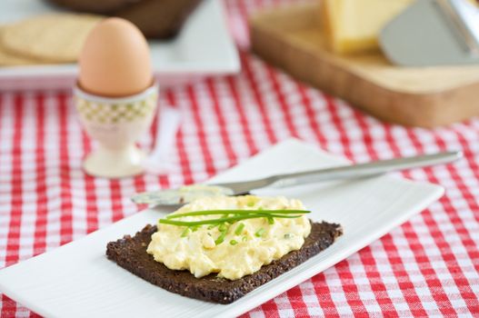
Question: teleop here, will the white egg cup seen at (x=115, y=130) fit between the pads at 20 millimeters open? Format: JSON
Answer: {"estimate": false}

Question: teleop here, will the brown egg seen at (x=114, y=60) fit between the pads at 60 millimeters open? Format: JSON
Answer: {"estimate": true}

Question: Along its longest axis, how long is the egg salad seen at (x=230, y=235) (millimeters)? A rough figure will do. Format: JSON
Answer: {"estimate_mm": 79}

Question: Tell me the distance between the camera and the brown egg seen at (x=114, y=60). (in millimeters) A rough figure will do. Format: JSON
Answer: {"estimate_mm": 700}

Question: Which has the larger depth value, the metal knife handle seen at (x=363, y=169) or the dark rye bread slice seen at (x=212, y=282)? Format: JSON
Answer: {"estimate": "metal knife handle"}

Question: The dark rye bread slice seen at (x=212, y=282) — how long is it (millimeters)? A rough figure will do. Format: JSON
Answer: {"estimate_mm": 107}

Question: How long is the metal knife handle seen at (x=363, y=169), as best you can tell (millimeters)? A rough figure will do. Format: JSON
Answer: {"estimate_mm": 107}

